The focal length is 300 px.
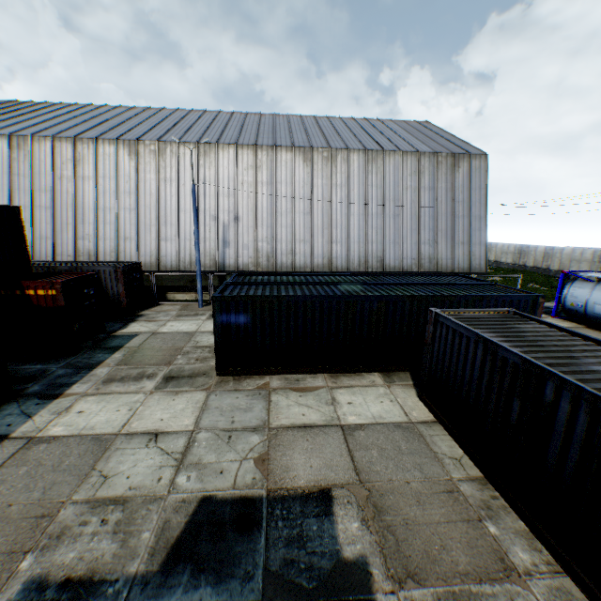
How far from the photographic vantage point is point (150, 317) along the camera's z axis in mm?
17703

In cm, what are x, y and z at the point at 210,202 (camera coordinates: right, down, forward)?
(-679, -743, 2275)

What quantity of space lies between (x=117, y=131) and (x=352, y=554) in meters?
29.8

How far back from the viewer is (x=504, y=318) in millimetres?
8477

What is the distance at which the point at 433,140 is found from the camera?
89.8ft

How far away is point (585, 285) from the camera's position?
56.6 feet

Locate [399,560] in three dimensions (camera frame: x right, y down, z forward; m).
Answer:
(1.63, 4.28, 4.95)

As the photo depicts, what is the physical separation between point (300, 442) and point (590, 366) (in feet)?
20.4

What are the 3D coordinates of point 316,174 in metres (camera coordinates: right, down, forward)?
(1.28, -9.85, 23.44)

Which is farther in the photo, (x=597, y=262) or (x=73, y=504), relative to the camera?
(x=597, y=262)

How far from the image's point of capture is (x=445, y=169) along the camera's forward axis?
2433 centimetres

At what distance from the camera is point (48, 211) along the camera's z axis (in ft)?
71.5

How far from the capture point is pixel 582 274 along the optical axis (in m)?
17.4

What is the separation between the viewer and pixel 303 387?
33.7ft

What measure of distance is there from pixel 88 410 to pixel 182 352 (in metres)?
4.41

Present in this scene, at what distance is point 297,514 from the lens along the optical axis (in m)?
5.72

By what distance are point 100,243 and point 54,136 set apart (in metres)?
8.29

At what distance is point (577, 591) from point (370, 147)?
1015 inches

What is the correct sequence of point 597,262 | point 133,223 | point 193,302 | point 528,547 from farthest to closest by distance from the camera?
point 597,262, point 133,223, point 193,302, point 528,547

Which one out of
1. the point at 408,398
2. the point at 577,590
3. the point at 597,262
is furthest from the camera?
the point at 597,262

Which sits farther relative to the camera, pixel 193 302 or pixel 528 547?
pixel 193 302

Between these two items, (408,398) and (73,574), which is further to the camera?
(408,398)

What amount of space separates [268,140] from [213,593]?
26.3 m
